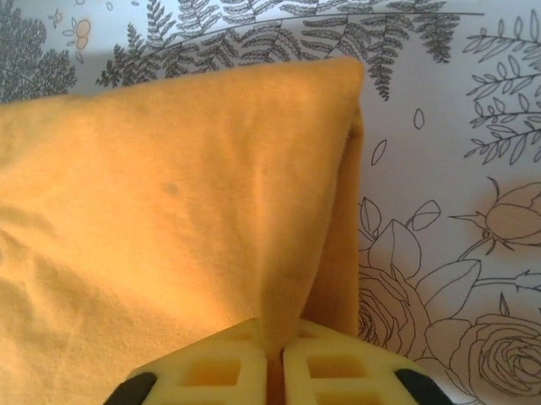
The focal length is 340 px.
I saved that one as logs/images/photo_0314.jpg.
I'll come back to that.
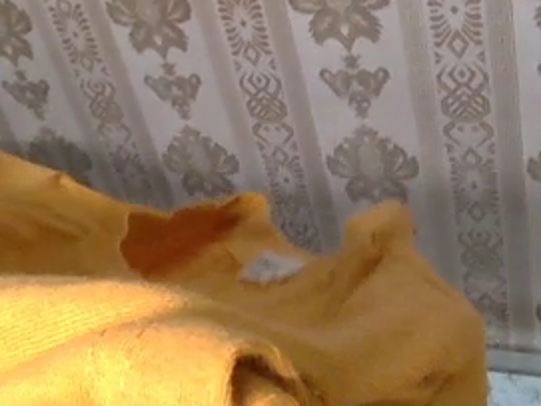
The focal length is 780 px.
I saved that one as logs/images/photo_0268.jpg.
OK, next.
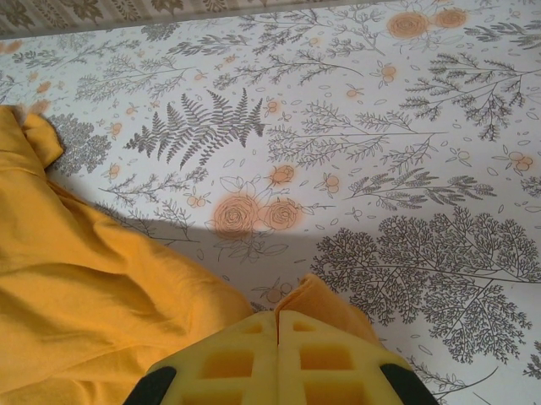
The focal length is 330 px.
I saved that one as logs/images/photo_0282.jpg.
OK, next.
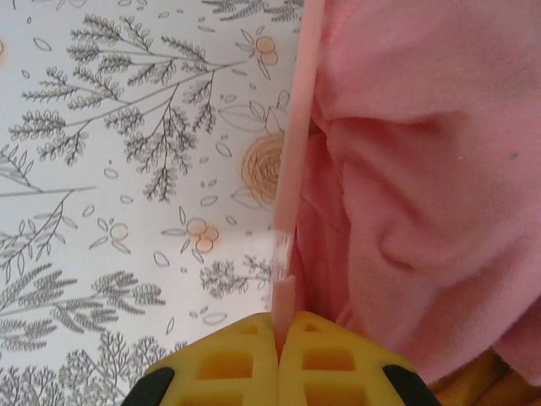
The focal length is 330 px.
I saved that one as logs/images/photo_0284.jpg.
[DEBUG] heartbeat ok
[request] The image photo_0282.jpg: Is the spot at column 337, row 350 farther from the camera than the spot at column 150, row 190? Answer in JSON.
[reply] {"estimate": false}
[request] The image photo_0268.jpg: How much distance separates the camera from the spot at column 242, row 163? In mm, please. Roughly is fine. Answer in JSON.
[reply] {"estimate_mm": 606}
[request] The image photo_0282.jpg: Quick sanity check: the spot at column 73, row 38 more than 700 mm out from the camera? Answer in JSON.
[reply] {"estimate": false}
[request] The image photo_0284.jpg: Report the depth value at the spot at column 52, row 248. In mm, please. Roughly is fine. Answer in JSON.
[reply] {"estimate_mm": 154}
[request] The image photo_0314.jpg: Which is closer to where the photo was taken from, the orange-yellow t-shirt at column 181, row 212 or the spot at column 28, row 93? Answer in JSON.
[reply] {"estimate": "orange-yellow t-shirt at column 181, row 212"}
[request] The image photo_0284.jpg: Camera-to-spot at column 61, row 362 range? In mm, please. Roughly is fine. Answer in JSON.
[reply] {"estimate_mm": 147}
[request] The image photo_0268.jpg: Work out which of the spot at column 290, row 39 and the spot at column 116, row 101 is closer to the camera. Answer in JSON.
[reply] {"estimate": "spot at column 290, row 39"}
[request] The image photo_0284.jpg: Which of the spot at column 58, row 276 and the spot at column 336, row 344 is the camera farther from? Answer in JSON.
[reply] {"estimate": "spot at column 58, row 276"}
